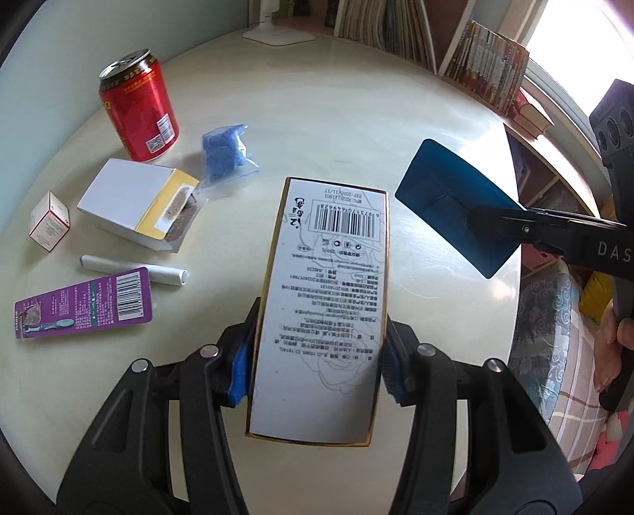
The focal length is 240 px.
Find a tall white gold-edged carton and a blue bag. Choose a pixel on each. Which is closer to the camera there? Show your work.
Tall white gold-edged carton: pixel (325, 300), depth ≈ 8.7 cm
Blue bag: pixel (225, 147), depth ≈ 19.2 cm
Comparison: 8.7 < 19.2
Answer: tall white gold-edged carton
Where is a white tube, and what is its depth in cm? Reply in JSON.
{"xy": [166, 275], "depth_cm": 15.2}
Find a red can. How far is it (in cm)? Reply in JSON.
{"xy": [138, 106], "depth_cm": 14.4}
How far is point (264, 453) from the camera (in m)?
0.117
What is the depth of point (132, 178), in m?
0.152
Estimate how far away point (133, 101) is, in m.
0.136
